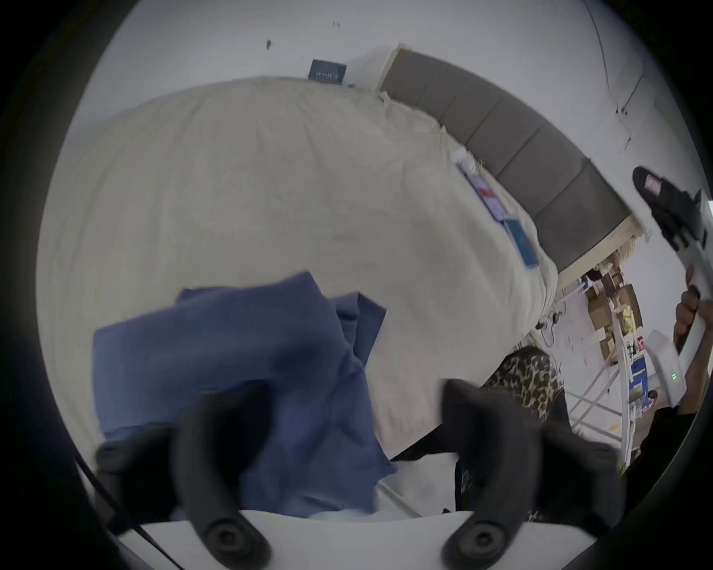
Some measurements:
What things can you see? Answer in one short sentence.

I can see a bed with a pale sheet and grey headboard, a blue cloth, some small items by the headboard, a person holding a device, and a cluttered shelf.

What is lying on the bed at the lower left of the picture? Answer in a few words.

A folded blue cloth

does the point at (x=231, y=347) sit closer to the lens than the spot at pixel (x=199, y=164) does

yes

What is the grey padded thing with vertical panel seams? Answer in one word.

Headboard

